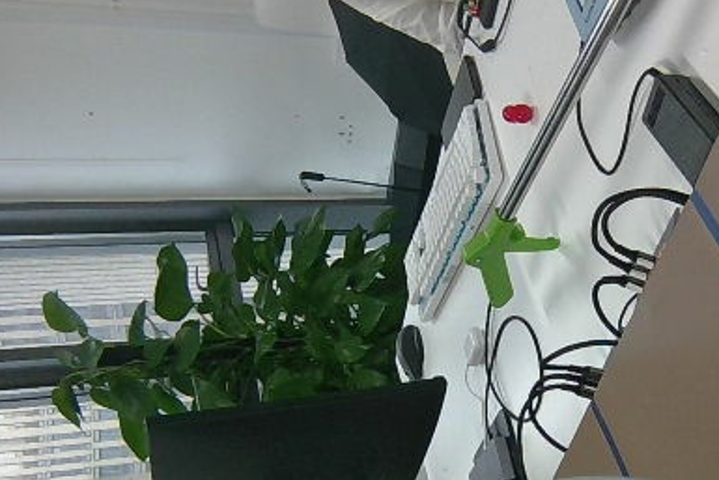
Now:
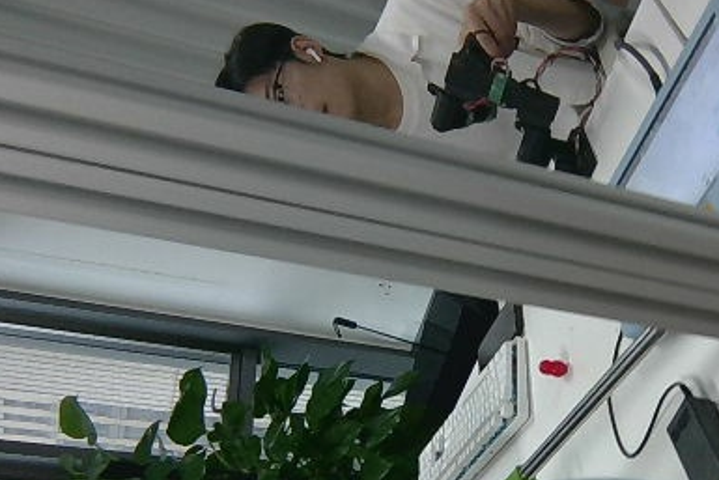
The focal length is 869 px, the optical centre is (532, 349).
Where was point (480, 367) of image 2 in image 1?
[446, 145]
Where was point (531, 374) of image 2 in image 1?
[497, 131]
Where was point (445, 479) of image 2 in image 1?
[432, 269]
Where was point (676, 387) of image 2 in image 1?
[646, 76]
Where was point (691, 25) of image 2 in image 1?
out of view
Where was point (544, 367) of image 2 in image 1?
[508, 114]
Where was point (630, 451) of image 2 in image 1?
[608, 168]
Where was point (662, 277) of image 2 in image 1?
out of view
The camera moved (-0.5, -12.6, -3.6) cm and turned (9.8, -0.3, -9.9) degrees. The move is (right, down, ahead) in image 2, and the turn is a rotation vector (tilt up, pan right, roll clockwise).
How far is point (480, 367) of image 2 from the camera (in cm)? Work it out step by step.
Match in image 1: (446, 145)
Lens distortion: small
With the camera's turn undone = (446, 145) rotated by (-9.8, 0.3, 9.9) degrees = (476, 286)
Disparity in y = 286 − 367 = -81 px
Pixels from centre = 286 − 349 = -63 px
Depth = (focal length × move down − pixels from centre × move ahead) ÷ disparity = (869 × (-12.6) − (-63) × (-3.6)) ÷ (-81) = (-10949.4 − 226.8) ÷ (-81) = -11176.2 ÷ (-81) = 138.0 cm
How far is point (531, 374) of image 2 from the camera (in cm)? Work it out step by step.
Match in image 1: (497, 131)
Lens distortion: small
With the camera's turn undone = (497, 131) rotated by (-9.8, 0.3, 9.9) degrees = (527, 281)
Disparity in y = 281 − 374 = -93 px
Pixels from centre = 281 − 349 = -68 px
Depth = (focal length × move down − pixels from centre × move ahead) ÷ disparity = (869 × (-12.6) − (-68) × (-3.6)) ÷ (-93) = (-10949.4 − 244.8) ÷ (-93) = -11194.2 ÷ (-93) = 120.4 cm
